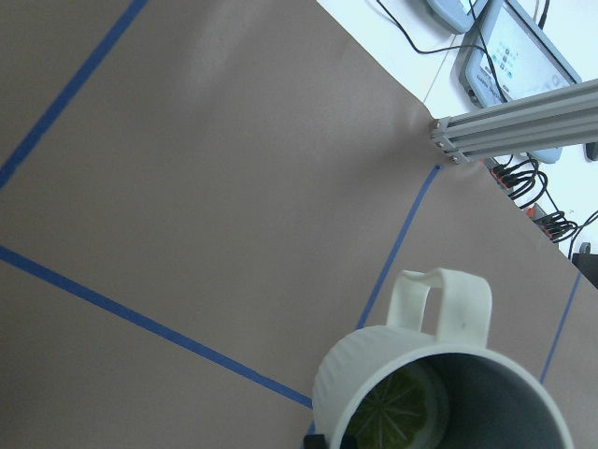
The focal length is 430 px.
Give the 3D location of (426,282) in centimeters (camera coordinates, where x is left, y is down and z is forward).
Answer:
(-6.9, 3.1, 23.8)

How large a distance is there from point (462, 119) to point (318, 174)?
0.206 metres

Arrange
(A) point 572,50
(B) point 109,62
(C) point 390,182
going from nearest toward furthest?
(B) point 109,62, (C) point 390,182, (A) point 572,50

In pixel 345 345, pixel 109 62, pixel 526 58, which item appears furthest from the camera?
pixel 526 58

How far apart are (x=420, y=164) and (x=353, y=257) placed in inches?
6.47

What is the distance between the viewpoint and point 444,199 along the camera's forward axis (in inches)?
23.86

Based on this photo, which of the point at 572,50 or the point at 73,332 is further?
the point at 572,50

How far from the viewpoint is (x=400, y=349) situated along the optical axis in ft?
0.615

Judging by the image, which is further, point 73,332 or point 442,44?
point 442,44

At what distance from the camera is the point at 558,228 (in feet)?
2.721

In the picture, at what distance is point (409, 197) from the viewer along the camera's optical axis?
0.573 m

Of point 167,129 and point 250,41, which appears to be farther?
point 250,41

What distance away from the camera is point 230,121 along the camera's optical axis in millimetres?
450

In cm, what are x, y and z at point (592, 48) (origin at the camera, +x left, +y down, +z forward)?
(-67.8, -41.3, 99.6)

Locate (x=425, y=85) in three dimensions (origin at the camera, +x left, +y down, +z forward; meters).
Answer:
(-0.212, -0.238, 0.731)

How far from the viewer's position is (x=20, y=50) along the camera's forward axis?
0.360 m

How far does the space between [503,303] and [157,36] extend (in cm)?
60.0

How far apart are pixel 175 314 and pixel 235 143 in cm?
18.3

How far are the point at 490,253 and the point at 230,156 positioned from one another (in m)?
0.428

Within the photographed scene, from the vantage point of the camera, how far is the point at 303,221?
19.43 inches

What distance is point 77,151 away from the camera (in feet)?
1.250

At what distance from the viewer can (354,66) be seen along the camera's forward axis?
528 millimetres

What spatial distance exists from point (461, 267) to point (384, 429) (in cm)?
42.6
